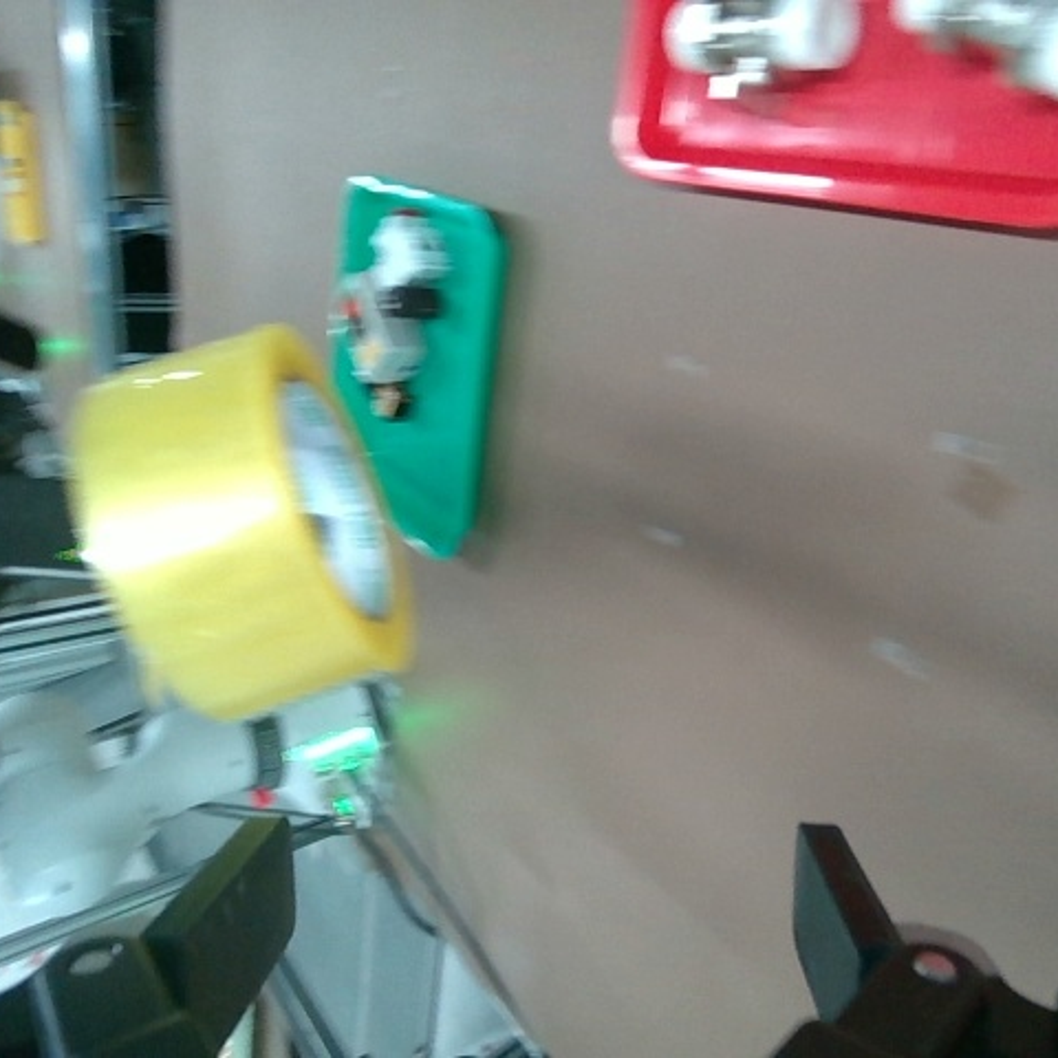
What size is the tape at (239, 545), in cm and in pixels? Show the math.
Real size ≈ 9.0 cm
Edge pixels: (167, 355), (296, 697)
Apparent size = sqrt((296 - 167)^2 + (697 - 355)^2) = 366 px
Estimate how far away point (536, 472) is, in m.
0.75
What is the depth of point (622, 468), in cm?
66.7
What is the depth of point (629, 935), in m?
0.75
